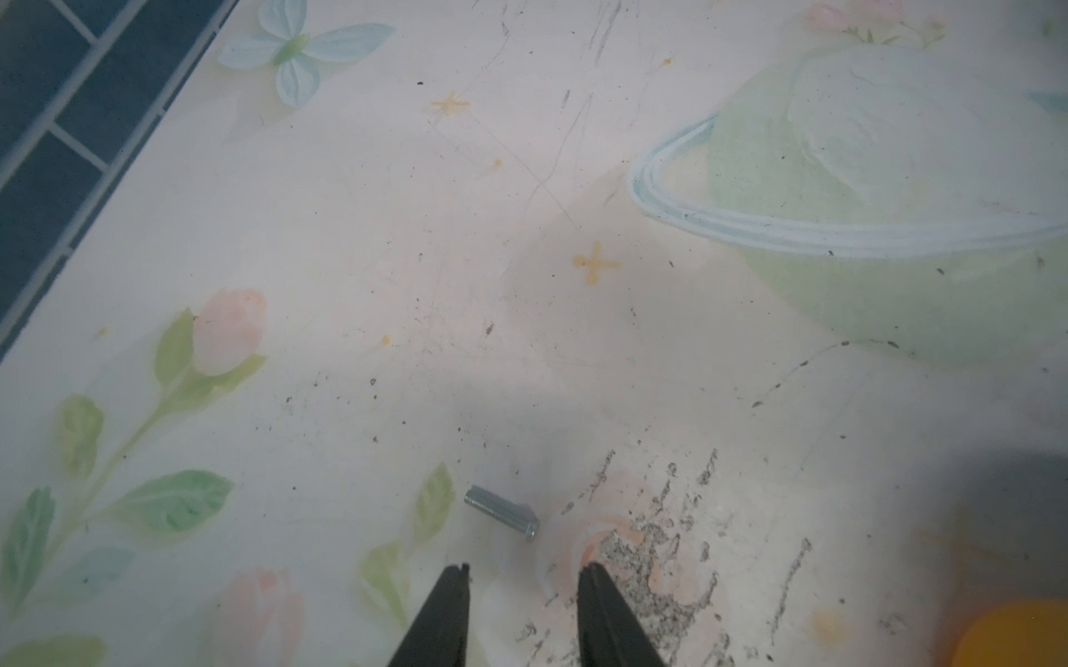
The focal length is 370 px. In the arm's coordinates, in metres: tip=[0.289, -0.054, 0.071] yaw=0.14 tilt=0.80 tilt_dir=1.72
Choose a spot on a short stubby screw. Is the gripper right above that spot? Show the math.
Short stubby screw: pixel (502, 513)
Going straight down, the gripper lands at: (523, 540)
Error right in the image ≈ -0.010 m
Error up in the image ≈ 0.009 m
Image right, in the arm's axes = (cos(yaw), sin(yaw)) = (cos(0.14), sin(0.14)) = (0.990, 0.140)
Image up, in the arm's axes = (-sin(yaw), cos(yaw)) = (-0.140, 0.990)
Move = error right × image right + error up × image up = -0.010 × (0.990, 0.140) + 0.009 × (-0.140, 0.990) = (-0.011, 0.008) m
New position = tip + move = (0.289, -0.054) + (-0.011, 0.008) = (0.278, -0.046) m
Distance to move = √((-0.011)² + 0.008²) = 0.014 m
Lined up (within 0.02 m)? 0.014 < 0.02, so yes
